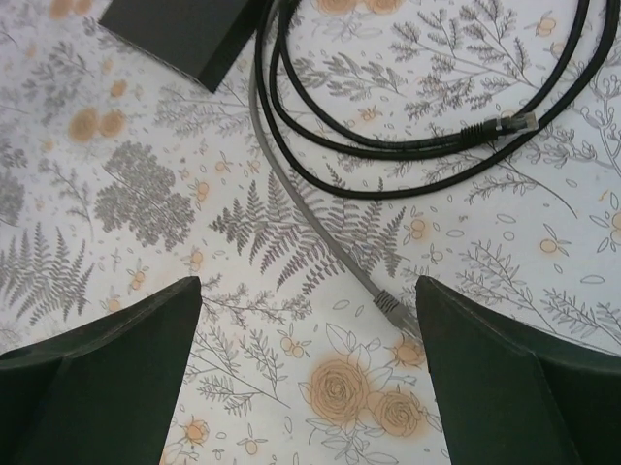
**Question:** Depth of pixel x=35, y=175 from the viewer? [centimeters] Reply in plain English.
**Answer:** 40.8 cm from the camera.

**Question:** Would you say pixel x=33, y=286 or pixel x=598, y=102 is farther from the camera? Reply in plain English.
**Answer:** Farther: pixel x=33, y=286

**Question:** Checking: how far is pixel x=598, y=102 from pixel x=537, y=200? [centimeters] Reply in plain English.
**Answer:** Looks like 7.1 cm.

**Question:** How far off is pixel x=260, y=153 from whoever took this picture? [centimeters] Reply in plain English.
**Answer:** The camera is 31.3 cm from pixel x=260, y=153.

**Question:** Let me know the depth of pixel x=441, y=142. [centimeters] Reply in plain English.
**Answer:** 25.9 cm from the camera.

**Question:** How much distance separates the camera from pixel x=537, y=200? [centimeters] Reply in plain English.
**Answer:** The depth is 23.6 cm.

